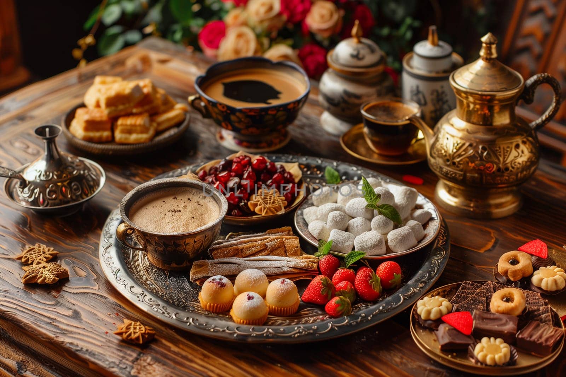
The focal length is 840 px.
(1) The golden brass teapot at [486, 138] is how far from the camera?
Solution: approx. 103.3cm
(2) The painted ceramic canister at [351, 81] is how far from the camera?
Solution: approx. 122.3cm
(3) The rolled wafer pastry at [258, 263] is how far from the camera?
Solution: approx. 97.7cm
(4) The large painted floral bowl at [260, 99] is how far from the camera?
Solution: approx. 120.1cm
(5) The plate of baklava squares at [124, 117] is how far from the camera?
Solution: approx. 119.1cm
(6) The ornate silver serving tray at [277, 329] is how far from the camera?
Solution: approx. 89.2cm
